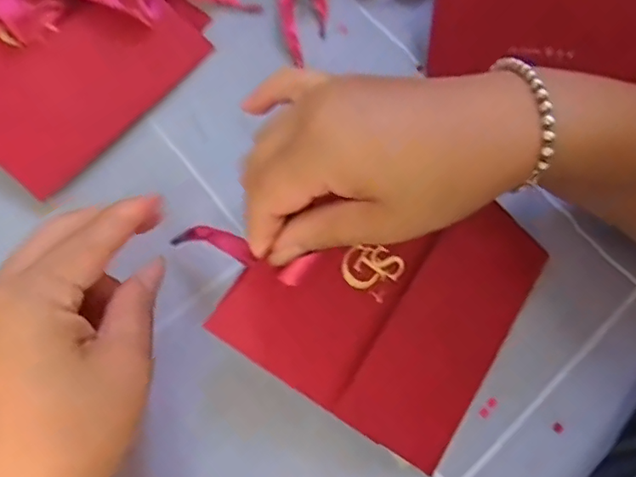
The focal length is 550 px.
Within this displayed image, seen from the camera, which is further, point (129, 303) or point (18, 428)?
point (129, 303)

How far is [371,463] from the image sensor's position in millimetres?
289

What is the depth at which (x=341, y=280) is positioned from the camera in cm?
27.1

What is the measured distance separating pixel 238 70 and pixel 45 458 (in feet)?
0.80

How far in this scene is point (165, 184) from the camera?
33.5 cm

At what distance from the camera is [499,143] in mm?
206

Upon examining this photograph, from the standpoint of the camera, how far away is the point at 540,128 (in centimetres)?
20.2

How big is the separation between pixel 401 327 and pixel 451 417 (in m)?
0.06

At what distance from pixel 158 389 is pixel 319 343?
9.6 centimetres

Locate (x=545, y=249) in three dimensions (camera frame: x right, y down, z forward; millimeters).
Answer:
(134, 7, 314)

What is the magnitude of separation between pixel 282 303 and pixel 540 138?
13.4 centimetres

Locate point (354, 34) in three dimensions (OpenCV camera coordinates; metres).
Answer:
(0.025, -0.134, 0.357)

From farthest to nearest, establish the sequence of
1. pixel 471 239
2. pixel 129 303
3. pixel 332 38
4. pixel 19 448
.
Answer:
pixel 332 38 → pixel 471 239 → pixel 129 303 → pixel 19 448

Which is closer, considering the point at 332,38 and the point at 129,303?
the point at 129,303

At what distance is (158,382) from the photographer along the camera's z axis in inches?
11.80

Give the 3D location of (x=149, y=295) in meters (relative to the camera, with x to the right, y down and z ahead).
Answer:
(-0.076, 0.026, 0.255)

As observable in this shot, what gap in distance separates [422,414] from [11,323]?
19.1 cm

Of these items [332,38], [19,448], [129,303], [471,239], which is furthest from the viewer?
[332,38]

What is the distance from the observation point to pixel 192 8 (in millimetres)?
365

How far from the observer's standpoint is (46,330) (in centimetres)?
20.5

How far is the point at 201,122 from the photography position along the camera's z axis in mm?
348

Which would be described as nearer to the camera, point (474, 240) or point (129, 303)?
point (129, 303)

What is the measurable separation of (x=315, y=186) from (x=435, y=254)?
10.3 centimetres
